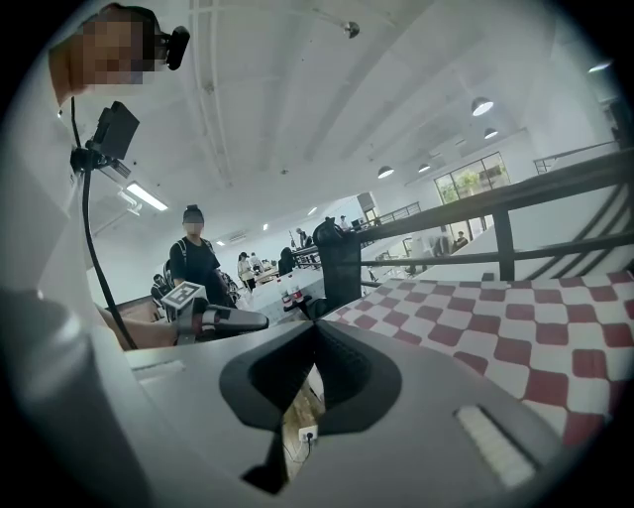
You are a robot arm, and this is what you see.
Prompt: Next: pixel column 451, row 298 or pixel column 233, row 207, which is closer to the camera?
Options: pixel column 233, row 207 | pixel column 451, row 298
Response: pixel column 451, row 298

Prompt: Give me the range from the camera to pixel column 365, row 158.
Options: 4.85 m | 2.81 m
Response: 4.85 m

Prompt: Pixel column 275, row 142 is it farther from camera than pixel column 240, row 218?
Options: No | Yes
Response: No

